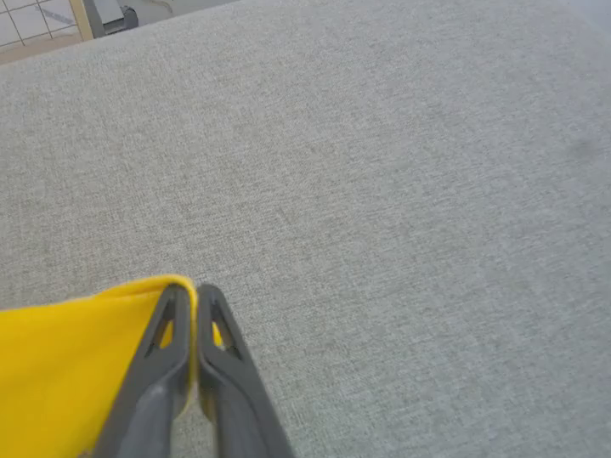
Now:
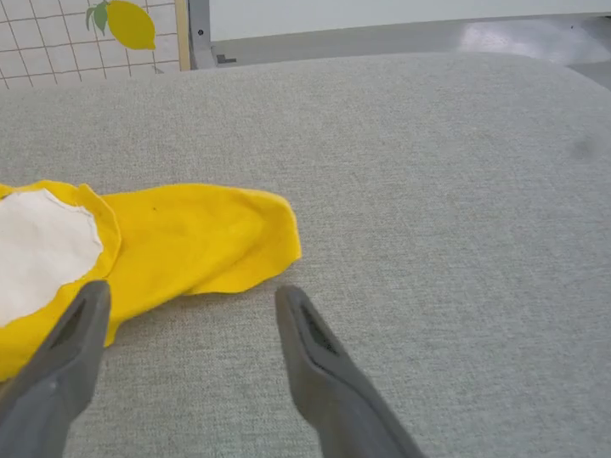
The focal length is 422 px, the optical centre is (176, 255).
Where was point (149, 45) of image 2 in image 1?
out of view
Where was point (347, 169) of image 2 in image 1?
[272, 203]
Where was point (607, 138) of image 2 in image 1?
[576, 88]
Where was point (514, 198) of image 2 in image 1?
[480, 210]
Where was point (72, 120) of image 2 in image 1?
out of view
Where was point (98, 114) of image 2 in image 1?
out of view
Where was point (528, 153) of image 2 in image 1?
[490, 132]
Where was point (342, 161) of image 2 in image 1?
[263, 190]
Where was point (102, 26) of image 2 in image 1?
out of view
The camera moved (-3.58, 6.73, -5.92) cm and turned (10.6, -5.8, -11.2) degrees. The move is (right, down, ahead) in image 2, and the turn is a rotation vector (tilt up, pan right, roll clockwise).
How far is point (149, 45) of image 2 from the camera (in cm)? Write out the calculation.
In image 1: out of view, so can't triangulate
Depth: about 77.1 cm
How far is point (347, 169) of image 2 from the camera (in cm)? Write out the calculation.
In image 1: (272, 203)
Lens distortion: small
With the camera's turn undone = (272, 203) rotated by (-10.6, 5.8, 11.2) degrees = (319, 305)
Parallax in y = 305 - 169 = 136 px
Pixels from centre = 305 - 255 = 50 px
Depth = (focal length * move down - pixels from centre * move ahead) / parallax = (422 * 6.73 - 50 * (-5.92)) / 136 = (2840.06 - (-296)) / 136 = 3136.06 / 136 = 23.1 cm
